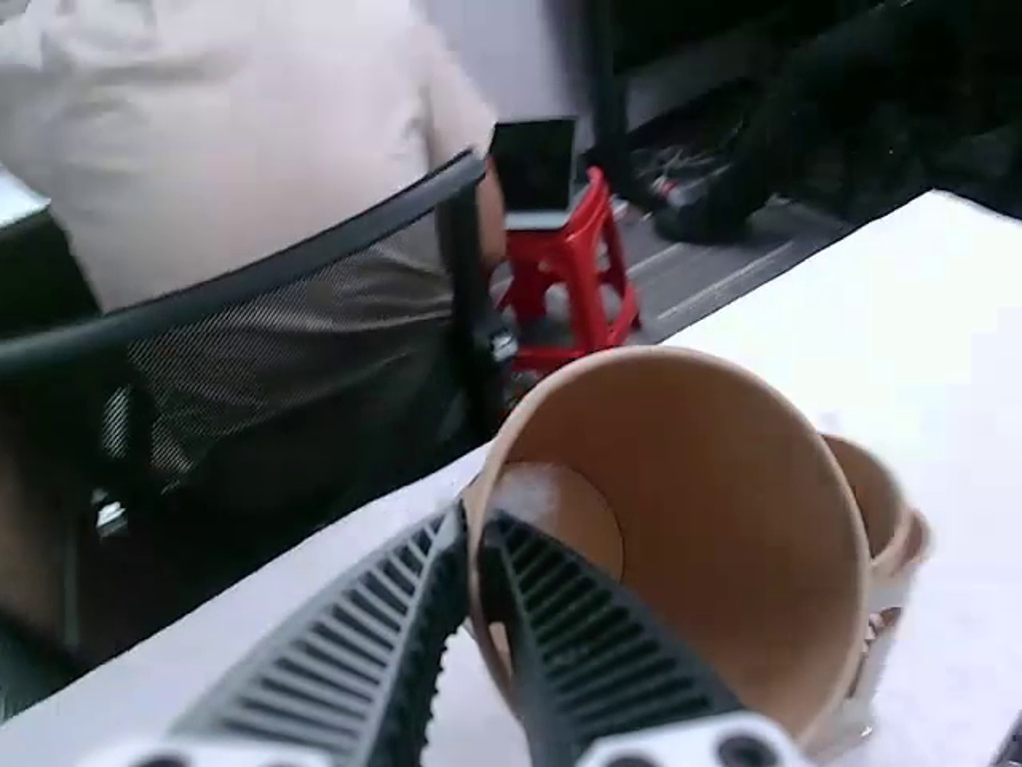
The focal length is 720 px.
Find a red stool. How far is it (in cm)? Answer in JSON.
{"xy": [545, 259], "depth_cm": 147.4}
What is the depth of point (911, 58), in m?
1.643
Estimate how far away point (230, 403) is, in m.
0.722
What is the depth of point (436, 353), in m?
0.825
